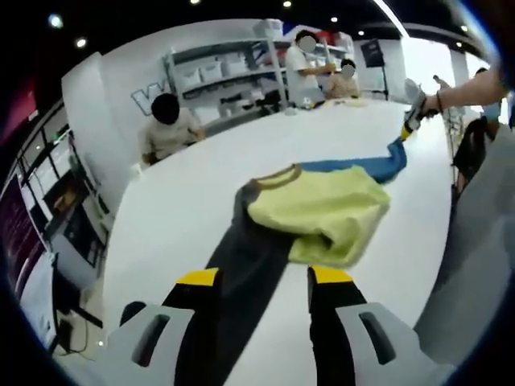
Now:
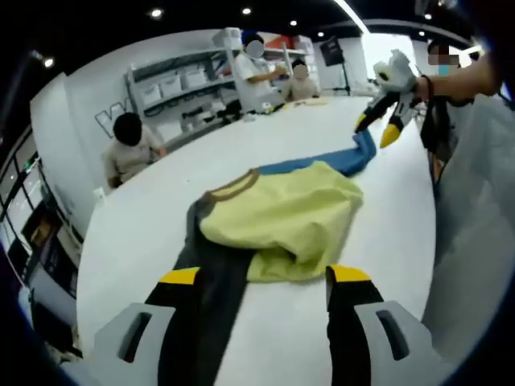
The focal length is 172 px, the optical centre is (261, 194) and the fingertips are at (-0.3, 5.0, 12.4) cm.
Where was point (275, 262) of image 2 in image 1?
[312, 247]
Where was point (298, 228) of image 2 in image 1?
[338, 221]
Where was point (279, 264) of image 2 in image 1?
[316, 249]
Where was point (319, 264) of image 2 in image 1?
[348, 253]
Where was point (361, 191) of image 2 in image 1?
[390, 198]
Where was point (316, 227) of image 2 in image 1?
[352, 222]
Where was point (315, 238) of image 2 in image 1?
[349, 231]
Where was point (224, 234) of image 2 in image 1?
[271, 218]
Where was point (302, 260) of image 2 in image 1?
[336, 248]
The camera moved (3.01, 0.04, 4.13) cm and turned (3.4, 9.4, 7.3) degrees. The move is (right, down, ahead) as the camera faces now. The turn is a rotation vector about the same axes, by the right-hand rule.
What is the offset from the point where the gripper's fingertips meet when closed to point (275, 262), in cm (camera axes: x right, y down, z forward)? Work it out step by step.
Match in image 1: (312, 247)
Lens distortion: too large to triangulate
Estimated depth ~ 19.9 cm
Right of the camera ~ 1.7 cm
Down from the camera ~ 8.4 cm
Offset = (right, down, depth) - fingertips = (1.7, 8.4, 19.9) - (-0.3, 5.0, 12.4) = (2.0, 3.4, 7.5) cm
Between the fingers? no
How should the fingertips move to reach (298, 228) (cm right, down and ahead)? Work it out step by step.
Match in image 1: (338, 221)
Lens distortion: too large to triangulate
Estimated depth ~ 17.7 cm
Right of the camera ~ 3.9 cm
Down from the camera ~ 3.7 cm
Offset = (right, down, depth) - fingertips = (3.9, 3.7, 17.7) - (-0.3, 5.0, 12.4) = (4.2, -1.3, 5.3) cm
Between the fingers? no
